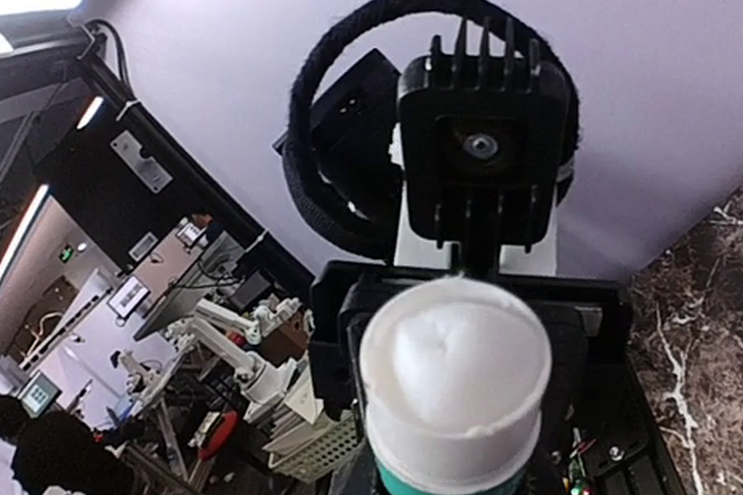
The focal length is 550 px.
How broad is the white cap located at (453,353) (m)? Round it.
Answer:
Around 0.02 m
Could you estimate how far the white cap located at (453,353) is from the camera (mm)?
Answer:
Around 59 mm
